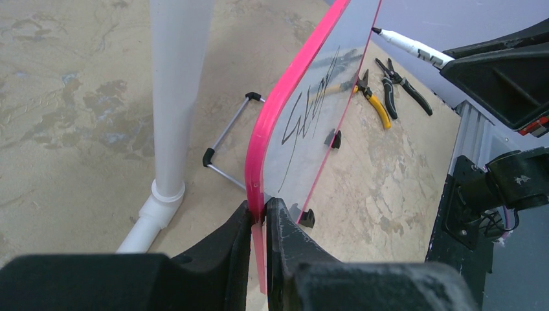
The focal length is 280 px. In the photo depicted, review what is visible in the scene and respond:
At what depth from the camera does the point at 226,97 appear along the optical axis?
435mm

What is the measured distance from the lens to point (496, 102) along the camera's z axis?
0.736 feet

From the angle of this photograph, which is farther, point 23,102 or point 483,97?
point 23,102

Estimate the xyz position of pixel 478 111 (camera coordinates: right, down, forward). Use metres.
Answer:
(0.513, -0.121, 0.709)

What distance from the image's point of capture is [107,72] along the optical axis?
14.86 inches

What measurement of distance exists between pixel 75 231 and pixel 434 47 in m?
0.78

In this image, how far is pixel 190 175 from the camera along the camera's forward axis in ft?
1.17

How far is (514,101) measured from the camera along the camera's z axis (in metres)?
0.22

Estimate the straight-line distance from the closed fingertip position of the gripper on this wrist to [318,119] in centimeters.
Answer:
8.4

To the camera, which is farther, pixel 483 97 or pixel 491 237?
pixel 491 237

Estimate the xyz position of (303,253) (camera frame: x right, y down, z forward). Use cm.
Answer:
(0.7, 2.7, 7.8)

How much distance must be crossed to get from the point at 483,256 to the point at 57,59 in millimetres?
729

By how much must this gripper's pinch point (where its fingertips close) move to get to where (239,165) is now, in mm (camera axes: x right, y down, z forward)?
(-47, -14, 243)

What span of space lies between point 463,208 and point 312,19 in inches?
19.48

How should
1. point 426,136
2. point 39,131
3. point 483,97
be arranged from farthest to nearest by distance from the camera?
point 426,136 > point 39,131 > point 483,97

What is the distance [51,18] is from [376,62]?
1.962 ft

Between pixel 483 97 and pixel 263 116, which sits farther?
pixel 483 97

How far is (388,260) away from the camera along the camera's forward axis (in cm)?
42.1

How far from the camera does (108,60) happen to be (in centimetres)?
38.5

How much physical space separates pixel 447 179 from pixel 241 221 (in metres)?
0.57

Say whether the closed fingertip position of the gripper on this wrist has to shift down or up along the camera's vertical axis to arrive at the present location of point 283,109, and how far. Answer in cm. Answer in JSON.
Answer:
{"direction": "up", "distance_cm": 4.4}

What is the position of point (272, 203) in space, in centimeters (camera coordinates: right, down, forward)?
(-0.3, 2.1, 13.1)

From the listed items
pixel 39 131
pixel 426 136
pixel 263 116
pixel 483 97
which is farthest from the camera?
pixel 426 136

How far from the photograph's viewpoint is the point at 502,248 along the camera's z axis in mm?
518

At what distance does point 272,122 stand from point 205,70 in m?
0.38

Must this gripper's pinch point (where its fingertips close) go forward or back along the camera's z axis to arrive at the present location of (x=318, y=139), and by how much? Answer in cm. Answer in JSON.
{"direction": "forward", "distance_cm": 9.0}

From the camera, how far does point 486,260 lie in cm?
48.6
